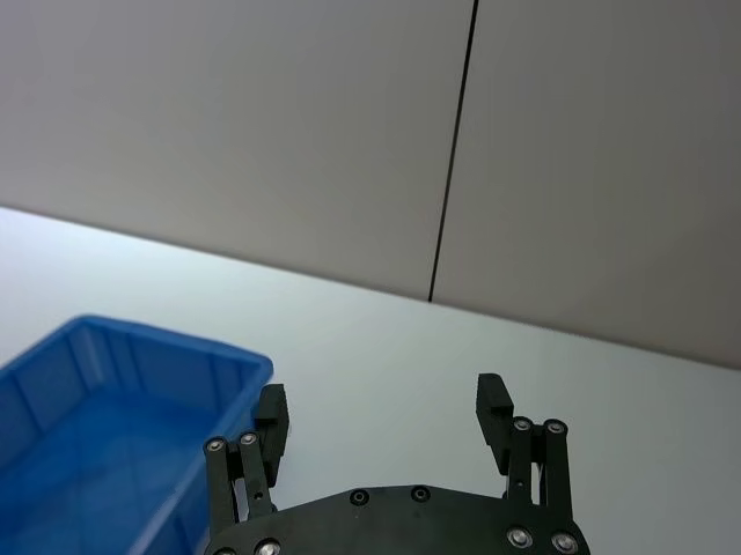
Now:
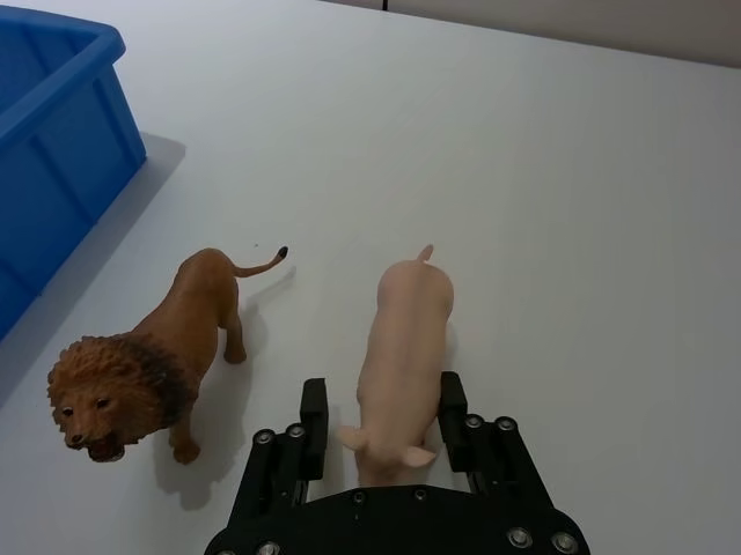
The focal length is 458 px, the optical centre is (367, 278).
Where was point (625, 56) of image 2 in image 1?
[614, 350]
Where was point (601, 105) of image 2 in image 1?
[600, 396]
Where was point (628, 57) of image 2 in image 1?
[616, 351]
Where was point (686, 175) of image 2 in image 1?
[673, 467]
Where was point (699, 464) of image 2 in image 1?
out of view
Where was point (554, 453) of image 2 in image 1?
out of view
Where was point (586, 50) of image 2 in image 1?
[584, 344]
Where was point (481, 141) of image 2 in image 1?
hidden
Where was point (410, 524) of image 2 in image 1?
on the gripper
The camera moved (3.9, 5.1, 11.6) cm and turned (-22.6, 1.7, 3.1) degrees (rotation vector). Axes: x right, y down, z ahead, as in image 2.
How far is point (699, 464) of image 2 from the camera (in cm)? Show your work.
Match in image 1: out of view, so can't triangulate
Depth by eye ~ 17.5 cm
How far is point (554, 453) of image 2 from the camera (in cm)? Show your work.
Match in image 1: out of view, so can't triangulate
Depth by eye ~ 17.6 cm
